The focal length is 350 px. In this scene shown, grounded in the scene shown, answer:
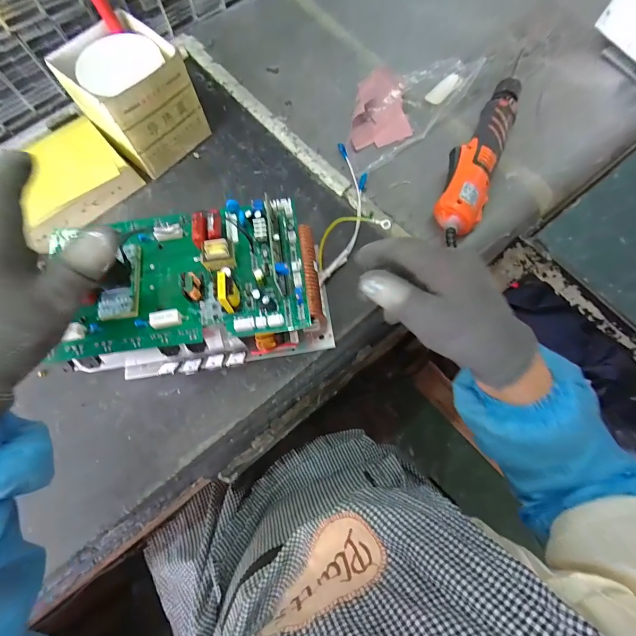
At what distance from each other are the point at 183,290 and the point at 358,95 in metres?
0.40

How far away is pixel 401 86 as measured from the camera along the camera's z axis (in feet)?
1.53

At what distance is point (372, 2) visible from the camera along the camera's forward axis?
24.18 inches

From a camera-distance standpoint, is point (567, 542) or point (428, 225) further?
point (428, 225)

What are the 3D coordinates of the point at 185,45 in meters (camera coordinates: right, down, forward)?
(-0.213, -0.436, 0.555)

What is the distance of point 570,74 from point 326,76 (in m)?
0.35

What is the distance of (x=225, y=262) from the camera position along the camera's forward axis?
0.29 metres

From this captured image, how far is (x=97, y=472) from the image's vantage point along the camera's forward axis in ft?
1.13

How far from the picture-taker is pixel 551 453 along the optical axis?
0.928 ft

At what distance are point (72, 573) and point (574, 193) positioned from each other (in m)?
0.70

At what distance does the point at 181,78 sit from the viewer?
1.315 feet

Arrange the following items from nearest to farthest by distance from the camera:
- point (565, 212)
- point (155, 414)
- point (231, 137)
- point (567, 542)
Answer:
point (567, 542) < point (155, 414) < point (565, 212) < point (231, 137)

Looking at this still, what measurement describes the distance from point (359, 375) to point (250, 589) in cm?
84.5

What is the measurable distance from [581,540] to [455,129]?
47.8 centimetres

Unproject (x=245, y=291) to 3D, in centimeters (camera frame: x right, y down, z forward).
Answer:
(-6.2, -2.3, 29.5)

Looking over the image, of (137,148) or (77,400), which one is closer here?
(77,400)

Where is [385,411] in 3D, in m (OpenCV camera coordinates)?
(0.223, 0.308, 1.141)

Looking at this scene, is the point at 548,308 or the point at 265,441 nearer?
the point at 265,441

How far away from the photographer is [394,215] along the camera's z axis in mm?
426

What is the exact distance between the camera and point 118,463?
0.35 metres

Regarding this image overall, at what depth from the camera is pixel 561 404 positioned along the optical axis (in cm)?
27.4

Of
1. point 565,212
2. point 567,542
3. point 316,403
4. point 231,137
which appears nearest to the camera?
point 567,542

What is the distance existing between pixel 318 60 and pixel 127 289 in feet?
1.56
